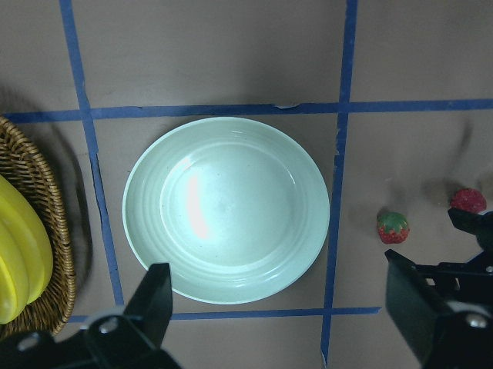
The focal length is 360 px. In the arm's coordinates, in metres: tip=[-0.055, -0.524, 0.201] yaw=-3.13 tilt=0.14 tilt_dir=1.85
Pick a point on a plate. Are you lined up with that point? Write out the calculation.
Plate: pixel (226, 197)
Where the gripper would land: (261, 156)
Gap right in the image ≈ -0.034 m
Gap up in the image ≈ -0.043 m
Image right, in the arm's axes = (cos(yaw), sin(yaw)) = (cos(-3.13), sin(-3.13)) = (-1.000, -0.012)
Image up, in the arm's axes = (-sin(yaw), cos(yaw)) = (0.012, -1.000)
Move = gap right × image right + gap up × image up = -0.034 × (-1.000, -0.012) + (-0.043) × (0.012, -1.000) = (0.033, 0.043) m
New position = tip + move = (-0.055, -0.524) + (0.033, 0.043) = (-0.022, -0.481) m
Length of the move = √(0.033² + 0.043²) = 0.054 m
Lined up (within 0.02 m)? 0.054 ≥ 0.02, so no
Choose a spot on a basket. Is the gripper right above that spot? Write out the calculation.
Basket: pixel (25, 167)
Where the gripper would land: (261, 156)
Gap right in the image ≈ -0.221 m
Gap up in the image ≈ -0.004 m
Image right, in the arm's axes = (cos(yaw), sin(yaw)) = (cos(-3.13), sin(-3.13)) = (-1.000, -0.012)
Image up, in the arm's axes = (-sin(yaw), cos(yaw)) = (0.012, -1.000)
Move = gap right × image right + gap up × image up = -0.221 × (-1.000, -0.012) + (-0.004) × (0.012, -1.000) = (0.221, 0.007) m
New position = tip + move = (-0.055, -0.524) + (0.221, 0.007) = (0.166, -0.517) m
Length of the move = √(0.221² + 0.007²) = 0.221 m
Lined up (within 0.02 m)? 0.221 ≥ 0.02, so no
